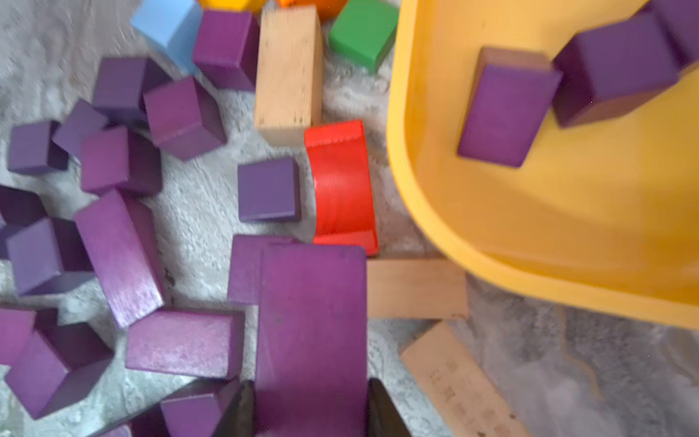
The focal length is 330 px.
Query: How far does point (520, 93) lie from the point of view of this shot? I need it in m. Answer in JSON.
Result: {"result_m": 0.151}
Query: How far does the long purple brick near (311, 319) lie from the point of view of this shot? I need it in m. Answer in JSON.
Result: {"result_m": 0.087}
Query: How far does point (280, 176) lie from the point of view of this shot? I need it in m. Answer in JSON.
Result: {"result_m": 0.166}
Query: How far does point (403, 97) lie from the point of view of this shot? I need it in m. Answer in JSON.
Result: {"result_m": 0.113}
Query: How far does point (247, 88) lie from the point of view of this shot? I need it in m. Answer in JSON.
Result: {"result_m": 0.184}
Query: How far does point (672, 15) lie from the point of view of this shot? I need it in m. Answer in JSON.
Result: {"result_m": 0.146}
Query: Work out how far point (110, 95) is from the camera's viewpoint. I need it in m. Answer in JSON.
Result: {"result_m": 0.164}
